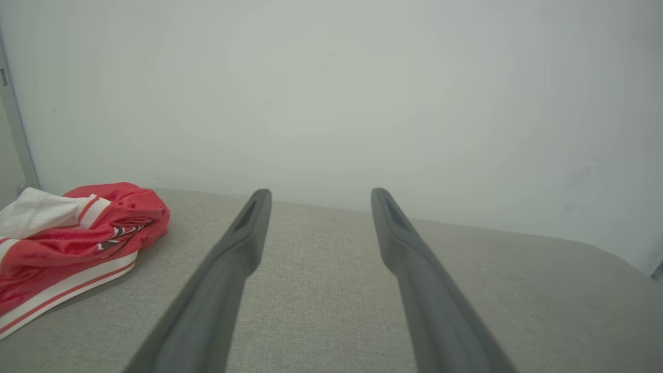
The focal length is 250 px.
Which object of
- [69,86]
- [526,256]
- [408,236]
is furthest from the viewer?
[69,86]

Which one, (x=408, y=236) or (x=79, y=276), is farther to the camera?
(x=79, y=276)

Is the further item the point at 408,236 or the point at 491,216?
the point at 491,216

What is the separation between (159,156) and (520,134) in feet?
2.882

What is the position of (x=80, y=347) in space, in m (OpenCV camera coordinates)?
(-0.210, 0.141, 0.196)

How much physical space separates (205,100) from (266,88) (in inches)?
5.49

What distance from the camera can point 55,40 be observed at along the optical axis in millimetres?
499

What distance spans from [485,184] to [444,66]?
1.044 feet

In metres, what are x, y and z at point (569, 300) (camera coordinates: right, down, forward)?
(0.338, 0.171, 0.335)

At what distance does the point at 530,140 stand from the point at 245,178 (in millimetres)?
710

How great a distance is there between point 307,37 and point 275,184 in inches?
13.38

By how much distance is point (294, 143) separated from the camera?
59.6cm

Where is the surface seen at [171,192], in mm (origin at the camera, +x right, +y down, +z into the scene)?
(-288, 25, 454)

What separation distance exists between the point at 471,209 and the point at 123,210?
2.386 feet

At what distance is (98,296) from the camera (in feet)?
0.787

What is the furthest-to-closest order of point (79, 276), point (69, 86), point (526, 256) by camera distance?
point (69, 86)
point (526, 256)
point (79, 276)

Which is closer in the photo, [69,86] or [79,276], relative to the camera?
[79,276]

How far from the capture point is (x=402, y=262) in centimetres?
7.4

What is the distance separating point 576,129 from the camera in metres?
0.597

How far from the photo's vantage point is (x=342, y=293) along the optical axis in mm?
289

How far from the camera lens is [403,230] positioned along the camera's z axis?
0.080m

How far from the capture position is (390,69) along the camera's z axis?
1.778 ft

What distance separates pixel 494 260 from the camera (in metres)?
0.400
